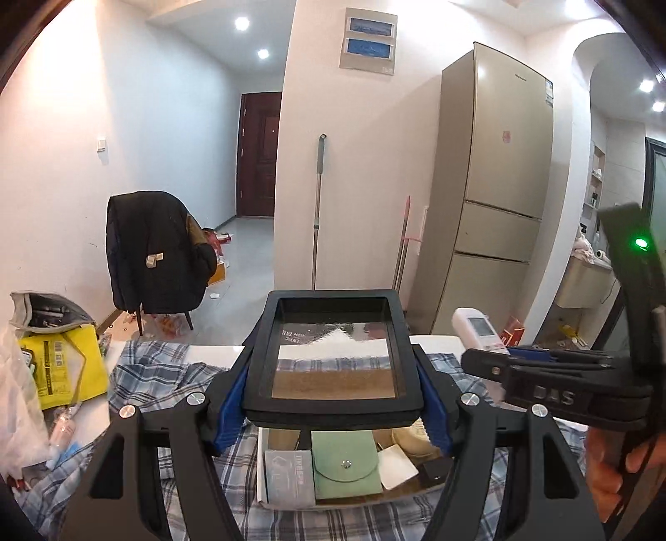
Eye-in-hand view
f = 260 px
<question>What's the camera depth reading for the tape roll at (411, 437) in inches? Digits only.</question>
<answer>9.4</answer>
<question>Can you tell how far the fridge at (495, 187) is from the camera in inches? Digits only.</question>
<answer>37.6</answer>
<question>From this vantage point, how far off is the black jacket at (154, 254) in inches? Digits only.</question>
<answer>42.0</answer>
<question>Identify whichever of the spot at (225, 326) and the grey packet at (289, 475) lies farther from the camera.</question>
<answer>spot at (225, 326)</answer>
